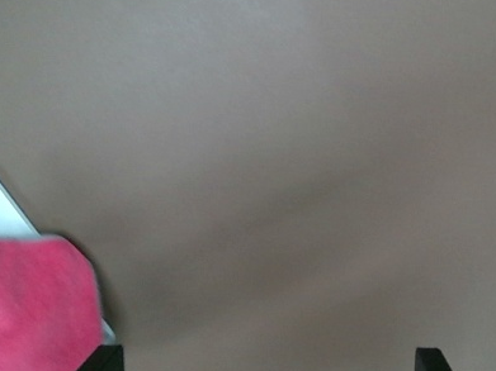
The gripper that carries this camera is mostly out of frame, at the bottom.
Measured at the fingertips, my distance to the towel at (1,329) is 39.3 centimetres.
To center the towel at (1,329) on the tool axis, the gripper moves 26.4 centimetres left and 10.9 centimetres down.
